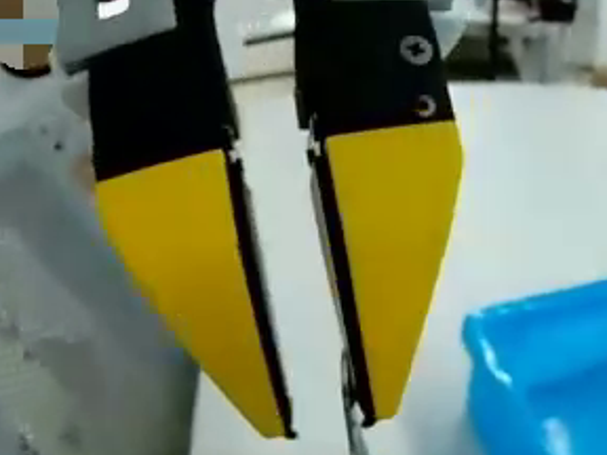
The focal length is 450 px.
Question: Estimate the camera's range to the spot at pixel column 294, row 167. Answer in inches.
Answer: 17.4 inches.

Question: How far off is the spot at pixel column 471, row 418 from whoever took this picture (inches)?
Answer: 6.9 inches.

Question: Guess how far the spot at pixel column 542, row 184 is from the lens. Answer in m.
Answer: 0.360 meters.

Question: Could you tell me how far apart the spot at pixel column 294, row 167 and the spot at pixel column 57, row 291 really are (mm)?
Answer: 284 millimeters.

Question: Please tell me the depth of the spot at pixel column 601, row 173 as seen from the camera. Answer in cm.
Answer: 37.1 centimeters.

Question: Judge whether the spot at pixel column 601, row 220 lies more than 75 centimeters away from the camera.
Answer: No.

